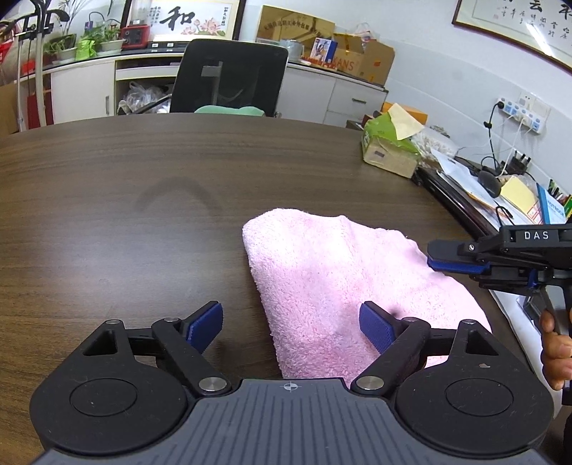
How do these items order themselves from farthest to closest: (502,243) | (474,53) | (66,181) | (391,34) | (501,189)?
(391,34), (474,53), (501,189), (66,181), (502,243)

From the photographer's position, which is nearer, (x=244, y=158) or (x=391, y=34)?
(x=244, y=158)

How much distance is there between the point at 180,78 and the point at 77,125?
25.78 inches

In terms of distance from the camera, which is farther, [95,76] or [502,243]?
[95,76]

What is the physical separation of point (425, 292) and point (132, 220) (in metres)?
0.25

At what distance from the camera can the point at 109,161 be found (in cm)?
26.9

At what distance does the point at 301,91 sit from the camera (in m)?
1.35

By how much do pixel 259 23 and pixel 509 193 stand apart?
71.42 inches

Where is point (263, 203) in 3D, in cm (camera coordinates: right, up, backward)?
(-2.9, 4.0, -27.2)

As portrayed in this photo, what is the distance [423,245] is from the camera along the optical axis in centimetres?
28.7

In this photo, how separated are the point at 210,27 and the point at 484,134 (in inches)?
68.37

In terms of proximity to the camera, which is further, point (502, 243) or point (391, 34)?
point (391, 34)

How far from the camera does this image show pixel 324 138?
470mm

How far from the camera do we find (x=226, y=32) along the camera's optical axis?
1.33 m

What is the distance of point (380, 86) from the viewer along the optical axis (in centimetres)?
145.3

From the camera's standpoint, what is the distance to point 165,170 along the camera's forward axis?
278 millimetres

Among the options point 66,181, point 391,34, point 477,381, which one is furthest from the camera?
point 391,34

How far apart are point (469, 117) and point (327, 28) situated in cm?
125.2

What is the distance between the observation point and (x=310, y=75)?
4.266 feet

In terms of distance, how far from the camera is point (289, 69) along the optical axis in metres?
1.25

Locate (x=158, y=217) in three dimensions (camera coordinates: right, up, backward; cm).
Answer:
(-12.1, 2.3, -22.0)

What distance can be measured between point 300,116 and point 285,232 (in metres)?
1.48

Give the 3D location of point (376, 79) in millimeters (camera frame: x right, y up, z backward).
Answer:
(562, 1075, -1457)
